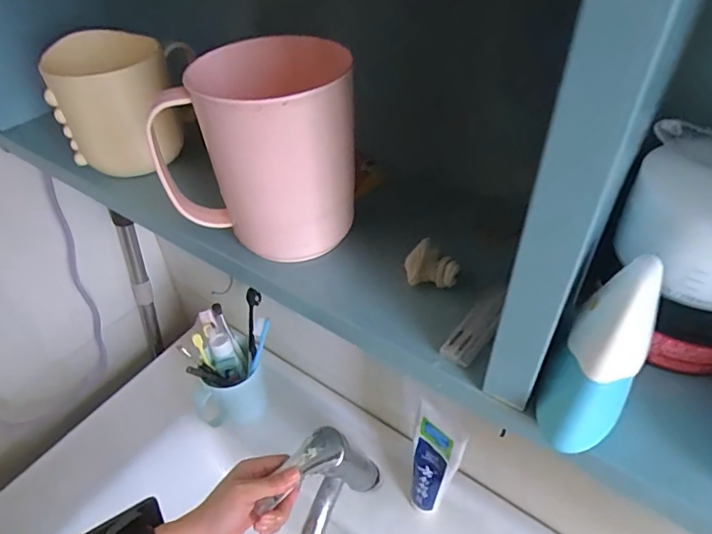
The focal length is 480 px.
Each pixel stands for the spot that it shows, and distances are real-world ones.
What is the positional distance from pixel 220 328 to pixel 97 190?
30.2cm

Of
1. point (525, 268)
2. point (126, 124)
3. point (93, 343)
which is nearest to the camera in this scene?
point (525, 268)

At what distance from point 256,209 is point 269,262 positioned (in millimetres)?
36

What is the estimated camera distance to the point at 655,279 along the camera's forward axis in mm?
166

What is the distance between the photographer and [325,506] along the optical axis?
1.648 feet

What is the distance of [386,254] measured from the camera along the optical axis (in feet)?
0.933

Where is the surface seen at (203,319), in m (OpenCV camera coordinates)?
(-0.194, 0.067, 0.599)

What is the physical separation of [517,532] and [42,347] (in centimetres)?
68.3

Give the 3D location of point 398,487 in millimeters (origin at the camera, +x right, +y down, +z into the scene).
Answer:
(51, 269, 591)

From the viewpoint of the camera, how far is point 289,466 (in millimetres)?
472

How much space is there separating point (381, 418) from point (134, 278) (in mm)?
404

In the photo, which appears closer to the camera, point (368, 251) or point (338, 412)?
point (368, 251)

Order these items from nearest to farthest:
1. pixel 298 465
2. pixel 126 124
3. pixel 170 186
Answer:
pixel 170 186, pixel 126 124, pixel 298 465

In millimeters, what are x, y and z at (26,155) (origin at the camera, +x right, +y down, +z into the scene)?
(-274, -93, 386)

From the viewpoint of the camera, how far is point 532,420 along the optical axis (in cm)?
20.3

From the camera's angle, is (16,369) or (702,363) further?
(16,369)

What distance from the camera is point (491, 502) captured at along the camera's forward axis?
56.7 cm

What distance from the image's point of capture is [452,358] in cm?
22.1

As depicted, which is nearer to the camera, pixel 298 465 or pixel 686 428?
pixel 686 428

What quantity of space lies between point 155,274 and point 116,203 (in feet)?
1.622

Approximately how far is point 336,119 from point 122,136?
206 millimetres

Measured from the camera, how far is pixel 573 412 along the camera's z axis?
180 millimetres

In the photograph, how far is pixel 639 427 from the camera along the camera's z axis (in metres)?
0.211
